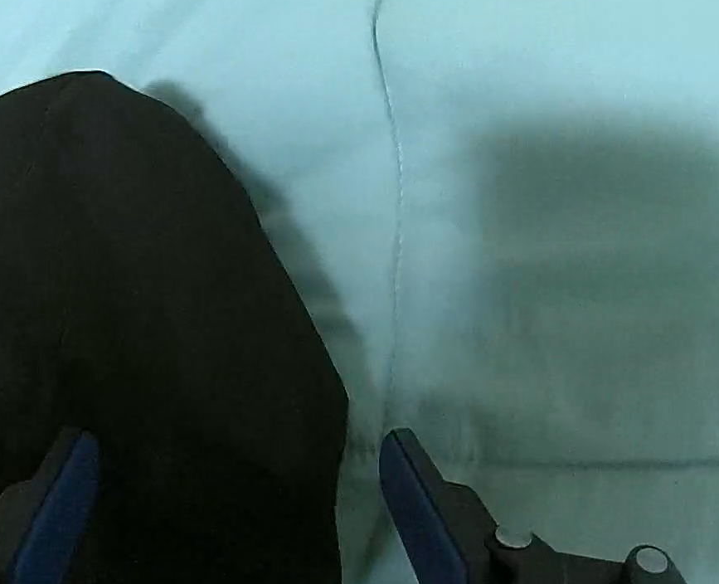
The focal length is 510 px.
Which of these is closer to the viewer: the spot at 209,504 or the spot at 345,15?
the spot at 209,504
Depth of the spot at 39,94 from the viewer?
184 mm
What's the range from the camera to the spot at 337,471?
152 mm
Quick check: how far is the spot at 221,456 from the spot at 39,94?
177 mm
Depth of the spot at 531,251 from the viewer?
147 mm
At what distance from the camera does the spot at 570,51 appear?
139 mm
